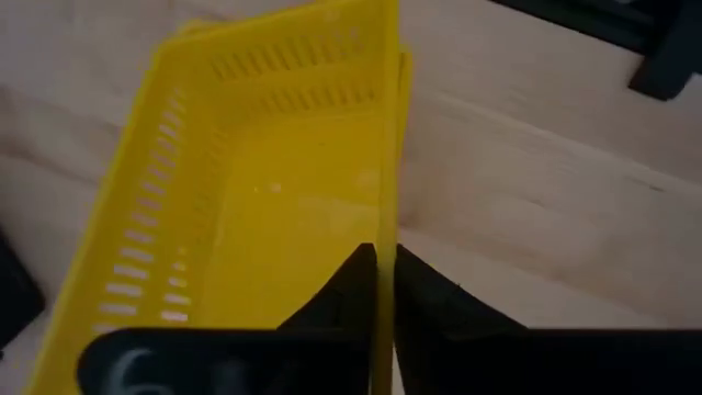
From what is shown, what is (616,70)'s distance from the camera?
0.746 feet

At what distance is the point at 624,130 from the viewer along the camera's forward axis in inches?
9.22

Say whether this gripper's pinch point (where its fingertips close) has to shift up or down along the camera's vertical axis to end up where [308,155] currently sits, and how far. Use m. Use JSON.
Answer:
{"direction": "up", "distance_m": 0.044}

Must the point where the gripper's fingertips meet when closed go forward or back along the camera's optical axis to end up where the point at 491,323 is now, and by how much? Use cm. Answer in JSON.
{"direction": "back", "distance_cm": 4.9}

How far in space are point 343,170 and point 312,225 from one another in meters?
0.033

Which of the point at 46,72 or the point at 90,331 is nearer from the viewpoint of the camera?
the point at 90,331

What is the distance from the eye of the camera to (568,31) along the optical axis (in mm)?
225

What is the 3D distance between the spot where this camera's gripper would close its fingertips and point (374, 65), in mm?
103

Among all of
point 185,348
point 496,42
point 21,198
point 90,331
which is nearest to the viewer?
point 185,348

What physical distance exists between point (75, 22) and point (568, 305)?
1.356 feet

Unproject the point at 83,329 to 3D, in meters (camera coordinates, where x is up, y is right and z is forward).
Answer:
(-0.051, -0.108, 0.140)

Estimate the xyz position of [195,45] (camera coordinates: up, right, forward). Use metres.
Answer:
(0.075, -0.076, 0.170)

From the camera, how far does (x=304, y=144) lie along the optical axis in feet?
0.647

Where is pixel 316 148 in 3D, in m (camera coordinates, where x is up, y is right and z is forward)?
(0.029, -0.020, 0.194)

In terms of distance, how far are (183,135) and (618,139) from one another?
271 mm

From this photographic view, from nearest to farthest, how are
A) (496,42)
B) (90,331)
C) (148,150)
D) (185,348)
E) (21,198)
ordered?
(185,348) → (90,331) → (148,150) → (496,42) → (21,198)

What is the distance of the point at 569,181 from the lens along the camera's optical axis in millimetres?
244

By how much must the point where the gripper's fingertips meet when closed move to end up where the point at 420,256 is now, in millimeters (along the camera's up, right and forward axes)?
(-22, 40, 156)

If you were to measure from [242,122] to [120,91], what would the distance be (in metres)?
0.123

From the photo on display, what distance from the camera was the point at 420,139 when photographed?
248 millimetres

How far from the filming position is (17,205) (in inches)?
11.35

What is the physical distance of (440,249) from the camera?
262 mm

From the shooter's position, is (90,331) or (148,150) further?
(148,150)

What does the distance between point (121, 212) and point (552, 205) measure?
260 mm

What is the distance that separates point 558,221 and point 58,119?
1.244ft

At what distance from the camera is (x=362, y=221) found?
0.172 metres
